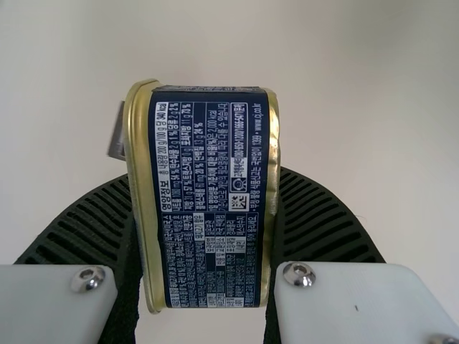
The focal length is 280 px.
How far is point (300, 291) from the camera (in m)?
0.06
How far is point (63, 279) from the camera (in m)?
0.07
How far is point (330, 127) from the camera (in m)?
0.27
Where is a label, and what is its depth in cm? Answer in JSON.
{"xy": [204, 172], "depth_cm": 9.1}
